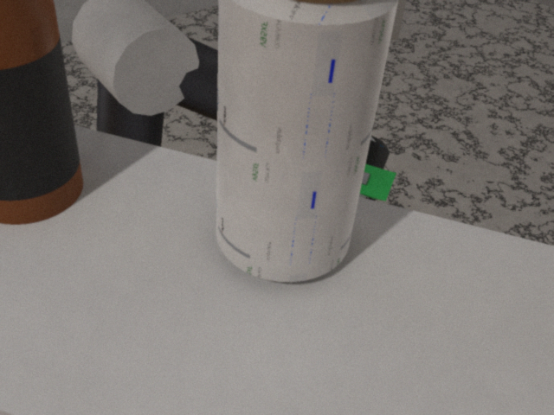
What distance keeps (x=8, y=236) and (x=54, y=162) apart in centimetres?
4.2

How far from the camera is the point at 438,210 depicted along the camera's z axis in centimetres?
237.9

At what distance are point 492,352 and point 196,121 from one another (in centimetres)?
250.5

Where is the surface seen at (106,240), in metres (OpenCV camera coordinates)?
(-0.079, 0.016, 0.304)

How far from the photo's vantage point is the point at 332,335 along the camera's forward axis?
27.2cm

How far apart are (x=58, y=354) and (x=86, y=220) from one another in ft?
0.25

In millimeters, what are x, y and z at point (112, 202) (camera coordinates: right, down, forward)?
(-82, -2, 324)

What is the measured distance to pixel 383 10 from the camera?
0.705 ft

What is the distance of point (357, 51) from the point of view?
8.51 inches

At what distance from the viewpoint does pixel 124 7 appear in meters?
0.46

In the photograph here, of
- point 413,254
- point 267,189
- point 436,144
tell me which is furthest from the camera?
point 436,144

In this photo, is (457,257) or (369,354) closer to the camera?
(369,354)

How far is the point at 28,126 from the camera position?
27.7 cm

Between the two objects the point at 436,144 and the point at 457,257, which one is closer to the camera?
the point at 457,257

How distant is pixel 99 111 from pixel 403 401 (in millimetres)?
344

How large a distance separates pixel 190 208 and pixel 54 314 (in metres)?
0.09

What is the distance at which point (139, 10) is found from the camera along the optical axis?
46.0cm

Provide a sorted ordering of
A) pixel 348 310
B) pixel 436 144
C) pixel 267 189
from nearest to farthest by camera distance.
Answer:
pixel 267 189, pixel 348 310, pixel 436 144

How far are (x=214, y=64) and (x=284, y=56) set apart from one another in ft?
0.93

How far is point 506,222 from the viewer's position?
2.35 metres

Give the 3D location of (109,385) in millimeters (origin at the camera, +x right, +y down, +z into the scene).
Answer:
(-63, 67, 246)

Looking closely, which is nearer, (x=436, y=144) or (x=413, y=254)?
(x=413, y=254)

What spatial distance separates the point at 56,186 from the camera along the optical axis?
305 mm
